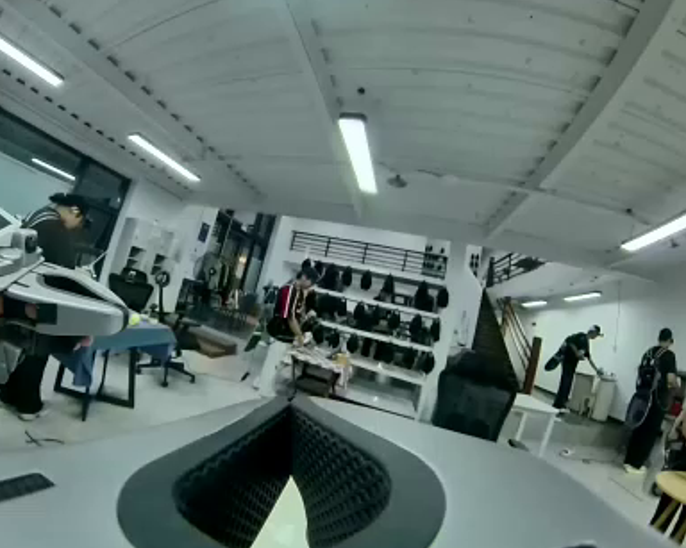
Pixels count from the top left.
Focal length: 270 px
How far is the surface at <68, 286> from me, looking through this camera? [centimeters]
It's about 18 cm away.

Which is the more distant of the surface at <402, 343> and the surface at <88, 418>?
The farther one is the surface at <402, 343>.

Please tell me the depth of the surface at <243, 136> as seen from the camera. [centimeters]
Its depth is about 271 cm.

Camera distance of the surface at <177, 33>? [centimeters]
Close to 131 cm.

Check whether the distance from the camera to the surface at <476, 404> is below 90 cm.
No

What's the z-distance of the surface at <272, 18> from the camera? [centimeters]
Approximately 126 cm.

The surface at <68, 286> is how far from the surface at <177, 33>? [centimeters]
It comes to 228 cm.

